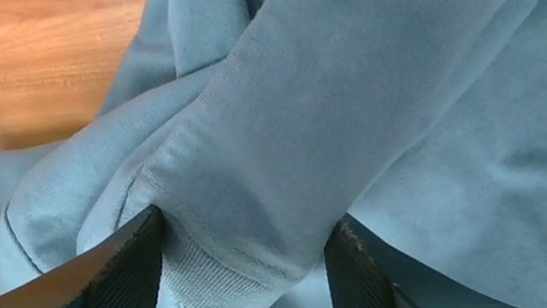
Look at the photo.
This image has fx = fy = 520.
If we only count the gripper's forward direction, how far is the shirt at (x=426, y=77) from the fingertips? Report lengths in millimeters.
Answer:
21
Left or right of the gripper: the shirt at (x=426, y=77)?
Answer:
right
